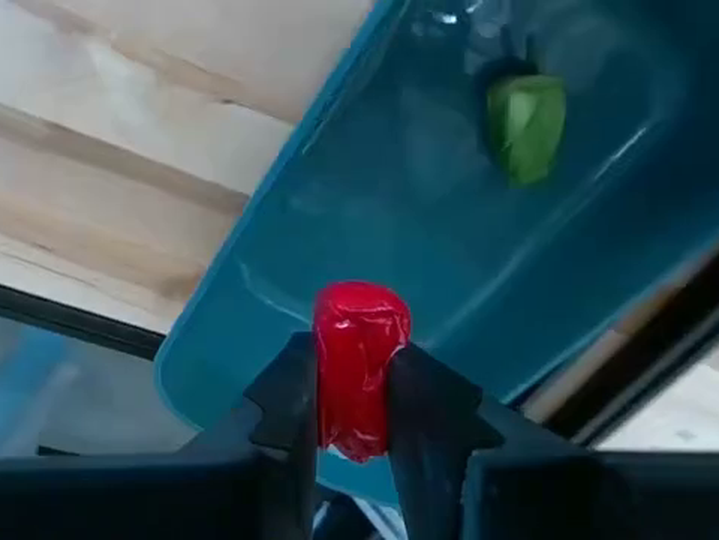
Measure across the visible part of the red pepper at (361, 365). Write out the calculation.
Actual size ≈ 3.4 cm
Opposite edges: (361, 282), (361, 461)
Size in pixels = 461 - 282 = 179 px
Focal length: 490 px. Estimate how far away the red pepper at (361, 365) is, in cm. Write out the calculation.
Depth = focal length × actual size / size in pixels = 490 × 3.4 / 179 = 9.3 cm
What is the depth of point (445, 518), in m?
0.068
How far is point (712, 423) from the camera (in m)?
0.292
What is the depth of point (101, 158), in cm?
20.4
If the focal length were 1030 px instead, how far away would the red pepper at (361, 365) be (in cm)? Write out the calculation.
Depth = focal length × actual size / size in pixels = 1030 × 3.4 / 179 = 19.6 cm
